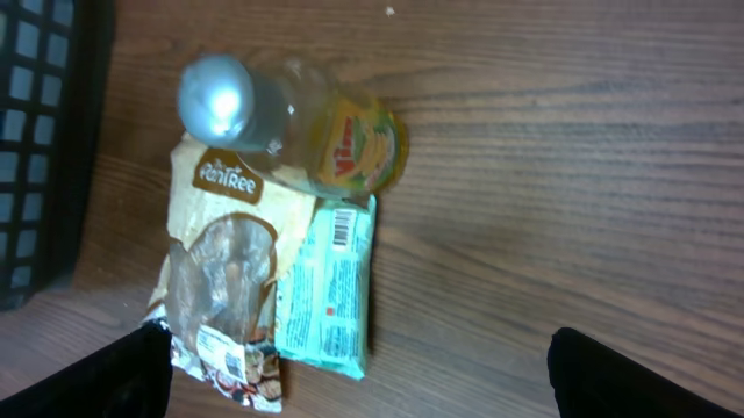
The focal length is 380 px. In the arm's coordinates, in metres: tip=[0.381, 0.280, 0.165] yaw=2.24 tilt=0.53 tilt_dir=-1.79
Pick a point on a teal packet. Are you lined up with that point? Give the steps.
Teal packet: at (331, 289)
Spot straight below the gripper: (456, 253)
Offset right in the picture ≈ -0.083 m
Offset up in the picture ≈ -0.027 m
Picture right, in the arm's axes = (cos(yaw), sin(yaw)) = (cos(2.24), sin(2.24)) = (-0.620, 0.784)
Picture up, in the arm's axes = (-sin(yaw), cos(yaw)) = (-0.784, -0.620)
Move = offset right × picture right + offset up × picture up = -0.083 × (-0.620, 0.784) + (-0.027) × (-0.784, -0.620) = (0.073, -0.048) m
Goal = tip + move = (0.381, 0.280) + (0.073, -0.048) = (0.454, 0.232) m
Distance to move = √(0.073² + (-0.048)²) = 0.087 m
Lined up (within 0.02 m)? 0.087 ≥ 0.02, so no
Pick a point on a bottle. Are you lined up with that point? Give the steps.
Bottle: at (343, 151)
Spot straight below the gripper: (456, 253)
Offset right in the picture ≈ -0.040 m
Offset up in the picture ≈ 0.059 m
Picture right, in the arm's axes = (cos(yaw), sin(yaw)) = (cos(2.24), sin(2.24)) = (-0.620, 0.784)
Picture up, in the arm's axes = (-sin(yaw), cos(yaw)) = (-0.784, -0.620)
Move = offset right × picture right + offset up × picture up = -0.040 × (-0.620, 0.784) + 0.059 × (-0.784, -0.620) = (-0.021, -0.068) m
Goal = tip + move = (0.381, 0.280) + (-0.021, -0.068) = (0.360, 0.212) m
Distance to move = √((-0.021)² + (-0.068)²) = 0.071 m
Lined up (within 0.02 m)? 0.071 ≥ 0.02, so no
